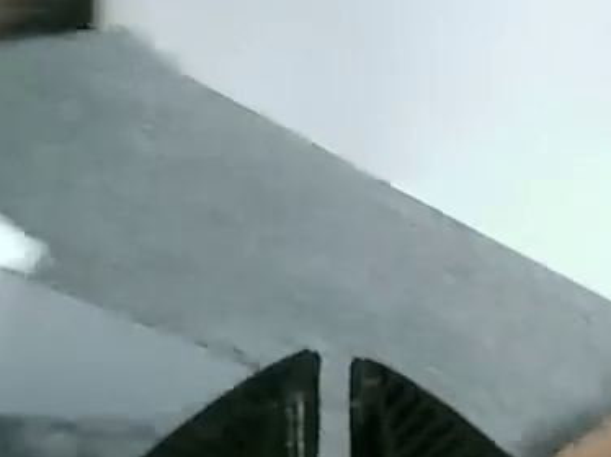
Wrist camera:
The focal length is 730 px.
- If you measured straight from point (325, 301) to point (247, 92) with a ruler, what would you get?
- ~344 millimeters.
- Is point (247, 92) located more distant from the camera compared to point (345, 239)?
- Yes.
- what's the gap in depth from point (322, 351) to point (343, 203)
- ~137 millimeters.
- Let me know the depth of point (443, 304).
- ~429 millimeters.
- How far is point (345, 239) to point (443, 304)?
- ~80 millimeters.
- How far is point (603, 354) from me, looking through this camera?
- ~413 millimeters.
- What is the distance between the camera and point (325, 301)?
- ~413 millimeters.
